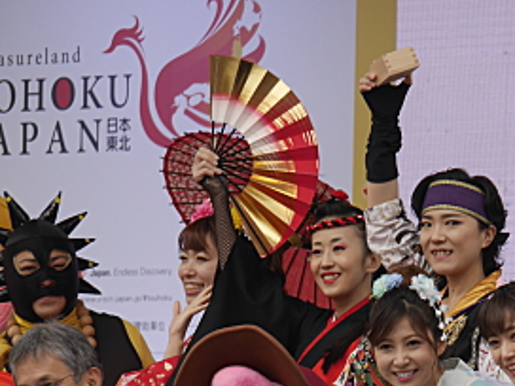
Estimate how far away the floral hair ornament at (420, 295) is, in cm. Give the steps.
Opposite edges: (369, 320), (446, 320)
Actual span ≈ 16.5 cm
Span in the image = 446 - 369 = 77 px
Focal length ≈ 8190 px
Distance from the camera = focal length · actual span / span in the image = 8190 · 16.5 / 77 = 1755.0 cm
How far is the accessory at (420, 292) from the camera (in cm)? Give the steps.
Opposite edges: (369, 320), (446, 320)
Actual span ≈ 16.5 cm
Span in the image = 446 - 369 = 77 px
Distance from the camera = focal length · actual span / span in the image = 8190 · 16.5 / 77 = 1755.0 cm
